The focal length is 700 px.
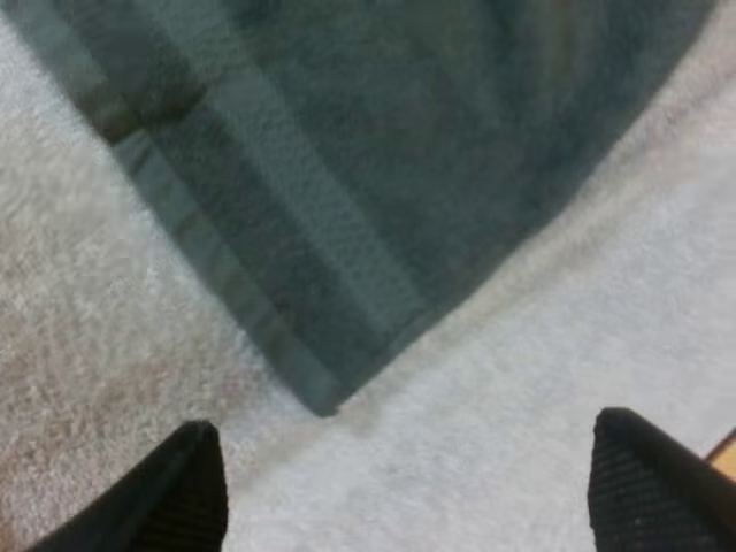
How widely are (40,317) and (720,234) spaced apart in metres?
0.325

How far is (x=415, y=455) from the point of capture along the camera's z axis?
324mm

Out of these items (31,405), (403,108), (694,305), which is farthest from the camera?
(694,305)

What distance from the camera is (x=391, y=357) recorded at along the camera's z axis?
0.321 m

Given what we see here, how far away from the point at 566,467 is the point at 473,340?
7.8cm

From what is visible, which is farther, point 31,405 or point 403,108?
point 403,108

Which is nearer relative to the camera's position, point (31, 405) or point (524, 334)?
point (31, 405)

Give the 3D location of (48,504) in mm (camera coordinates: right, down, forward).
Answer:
(-135, 87, 285)

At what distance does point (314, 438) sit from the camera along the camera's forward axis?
12.29 inches

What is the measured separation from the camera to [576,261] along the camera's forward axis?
13.57 inches

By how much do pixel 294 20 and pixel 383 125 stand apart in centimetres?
5.9

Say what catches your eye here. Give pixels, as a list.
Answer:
- woven hem band (219, 266)

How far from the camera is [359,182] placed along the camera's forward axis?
12.48 inches

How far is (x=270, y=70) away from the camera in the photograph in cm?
30.7

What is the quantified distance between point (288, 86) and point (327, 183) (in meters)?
0.045

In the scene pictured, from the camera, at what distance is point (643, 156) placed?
0.354 meters

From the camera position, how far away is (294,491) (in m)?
0.310

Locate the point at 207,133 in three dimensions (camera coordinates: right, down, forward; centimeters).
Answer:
(-7.5, -6.6, 30.0)
